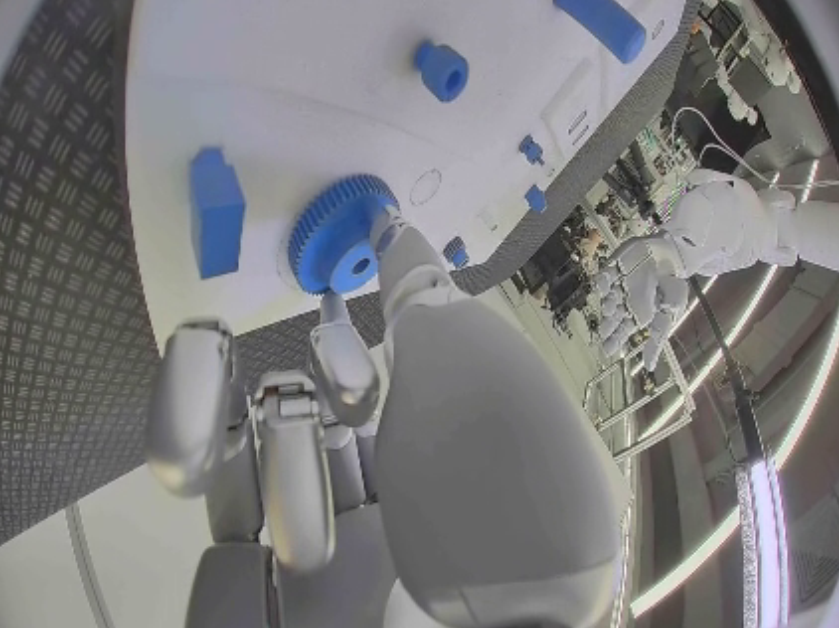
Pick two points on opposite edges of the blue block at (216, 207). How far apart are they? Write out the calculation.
True size ≈ 3.1 cm
Opposite edges: (216, 148), (216, 275)
Size in pixels = 275 - 148 = 127 px
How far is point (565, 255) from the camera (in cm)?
162.4
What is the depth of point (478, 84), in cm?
10.6
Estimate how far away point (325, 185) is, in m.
0.105
